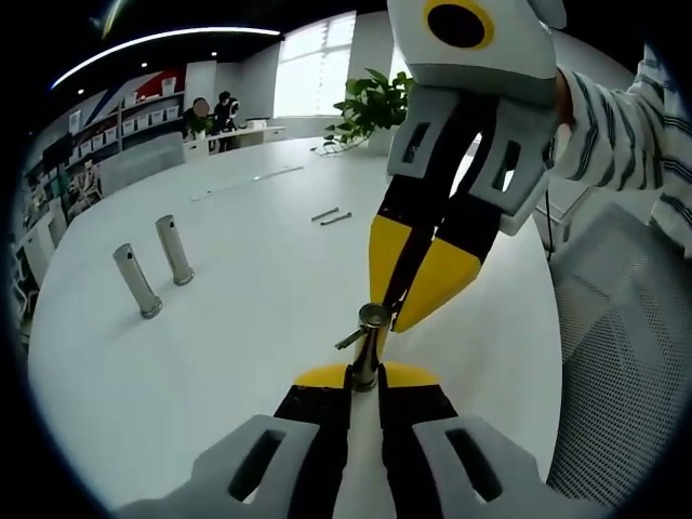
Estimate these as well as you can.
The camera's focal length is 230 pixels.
Estimate how far pixel (302,164) lies from pixel (421,155) in the physical scene. (Unit: centimeters)
54.7

How distant is pixel (244,133) from pixel (514,181)? (Unit: centimeters)
346.4

Could you estimate how far pixel (302,164) is from the camera? (Unit: centimeters)
56.3

